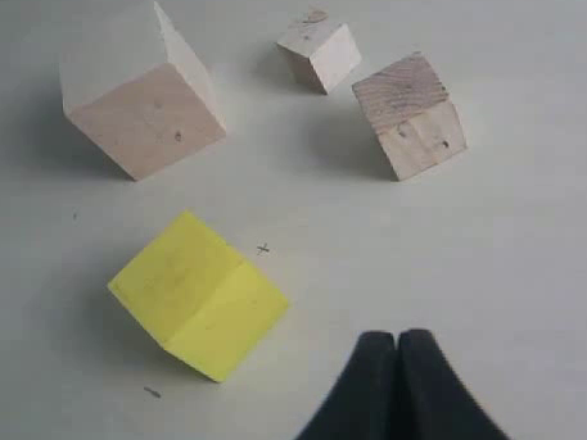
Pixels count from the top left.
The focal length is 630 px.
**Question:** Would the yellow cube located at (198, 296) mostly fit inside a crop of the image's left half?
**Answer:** Yes.

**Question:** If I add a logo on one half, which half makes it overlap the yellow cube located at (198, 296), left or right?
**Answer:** Left.

